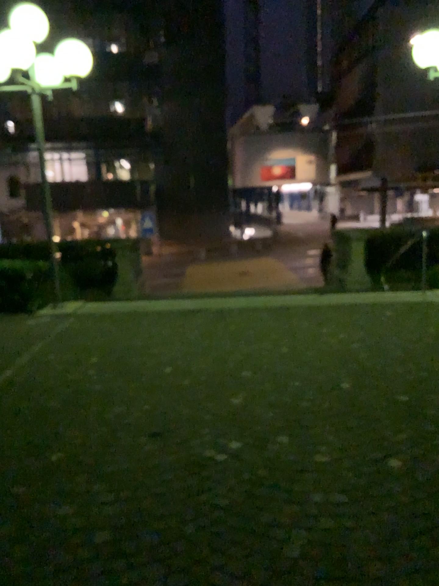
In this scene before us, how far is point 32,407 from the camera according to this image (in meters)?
3.87

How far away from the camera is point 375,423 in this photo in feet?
11.1

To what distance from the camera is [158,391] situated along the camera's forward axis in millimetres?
4121

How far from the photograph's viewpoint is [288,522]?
2.39 m

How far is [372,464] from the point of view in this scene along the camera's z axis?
9.44 feet

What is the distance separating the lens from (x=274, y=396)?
155 inches

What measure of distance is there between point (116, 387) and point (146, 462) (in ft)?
4.42

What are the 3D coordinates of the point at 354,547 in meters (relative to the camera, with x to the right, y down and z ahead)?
(0.60, 1.16, 2.20)

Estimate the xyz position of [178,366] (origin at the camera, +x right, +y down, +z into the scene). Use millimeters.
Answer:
(-384, 761, 4746)

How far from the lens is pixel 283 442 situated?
3180 millimetres

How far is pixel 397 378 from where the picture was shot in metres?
4.20

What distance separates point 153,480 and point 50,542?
2.08 ft

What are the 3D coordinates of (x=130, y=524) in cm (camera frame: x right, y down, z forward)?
(-43, 116, 242)

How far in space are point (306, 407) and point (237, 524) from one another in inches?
57.1

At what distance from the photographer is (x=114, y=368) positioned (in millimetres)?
4719

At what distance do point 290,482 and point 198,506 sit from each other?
20.7 inches
